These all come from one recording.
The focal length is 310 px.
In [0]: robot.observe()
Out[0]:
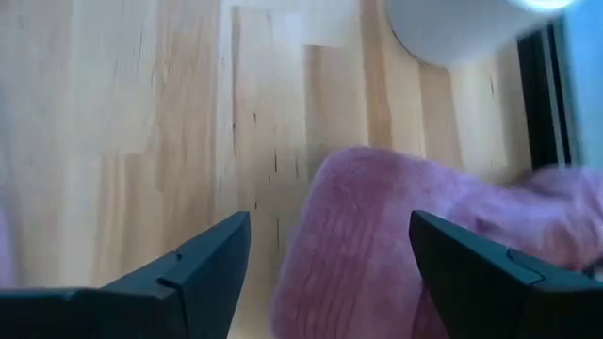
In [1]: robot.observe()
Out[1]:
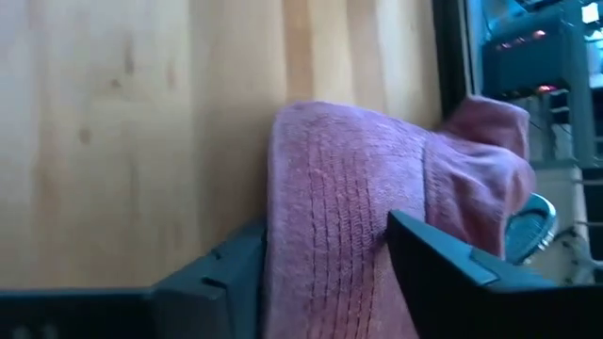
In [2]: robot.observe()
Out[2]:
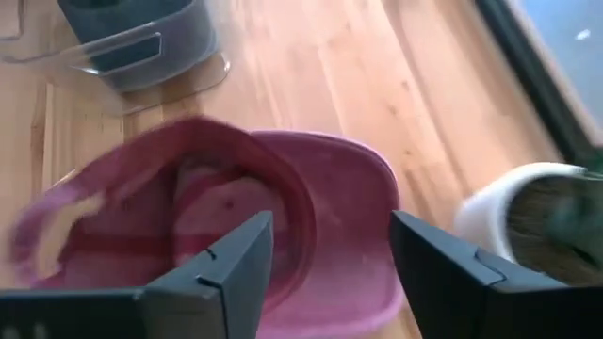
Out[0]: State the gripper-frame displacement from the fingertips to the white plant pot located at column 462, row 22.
right: 8.0 centimeters, up: 7.5 centimeters and forward: 9.9 centimeters

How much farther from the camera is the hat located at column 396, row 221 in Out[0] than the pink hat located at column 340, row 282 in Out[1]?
6.6 centimeters

